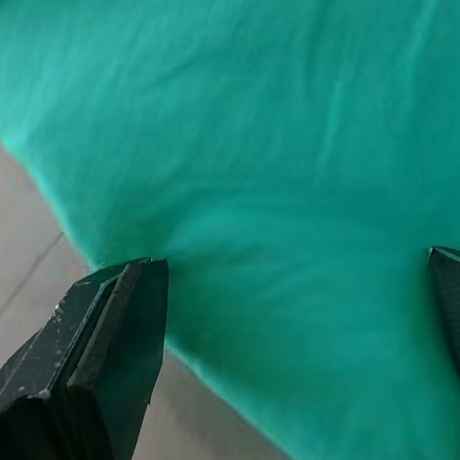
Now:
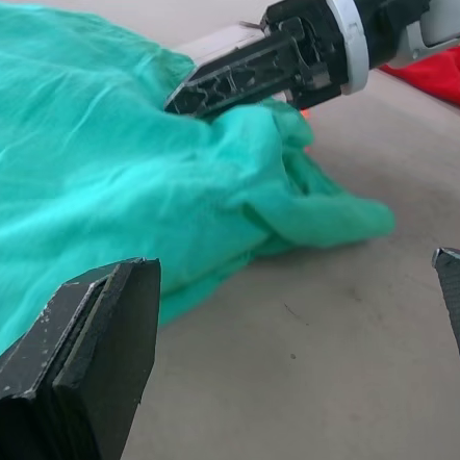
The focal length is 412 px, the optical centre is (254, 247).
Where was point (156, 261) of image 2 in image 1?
on the gripper
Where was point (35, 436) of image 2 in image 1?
on the gripper
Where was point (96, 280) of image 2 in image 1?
on the gripper
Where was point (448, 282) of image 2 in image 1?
on the gripper
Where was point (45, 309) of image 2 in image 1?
on the gripper
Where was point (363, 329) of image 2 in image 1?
out of view
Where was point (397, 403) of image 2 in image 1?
out of view
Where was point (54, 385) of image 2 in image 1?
on the gripper
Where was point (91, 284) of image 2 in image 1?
on the gripper
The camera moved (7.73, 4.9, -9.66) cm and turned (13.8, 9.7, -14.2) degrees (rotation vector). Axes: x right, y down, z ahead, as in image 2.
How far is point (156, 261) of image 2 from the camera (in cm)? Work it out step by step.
Same point in image 1: it moves with the camera, so can't triangulate
Depth by eye ≈ 9.7 cm
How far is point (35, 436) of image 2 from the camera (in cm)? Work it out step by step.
Same point in image 1: it moves with the camera, so can't triangulate
Depth by eye ≈ 5.8 cm
